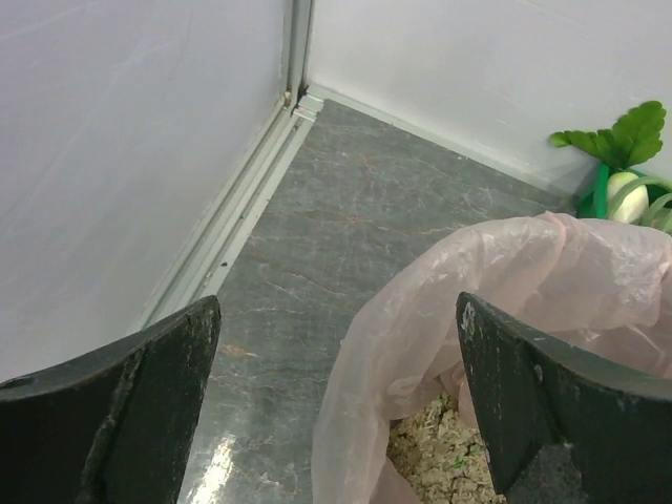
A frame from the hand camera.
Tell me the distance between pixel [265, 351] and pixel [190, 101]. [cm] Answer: Somewhere around 25.7 cm.
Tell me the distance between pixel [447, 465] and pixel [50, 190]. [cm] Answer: Somewhere around 39.5 cm.
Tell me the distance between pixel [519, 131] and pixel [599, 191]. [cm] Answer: Somewhere around 13.1 cm.
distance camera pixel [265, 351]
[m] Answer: Pixel [265, 351] sits about 0.430 m away.
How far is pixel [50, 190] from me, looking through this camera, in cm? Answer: Somewhere near 26.4 cm.
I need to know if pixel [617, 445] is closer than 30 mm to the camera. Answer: No.
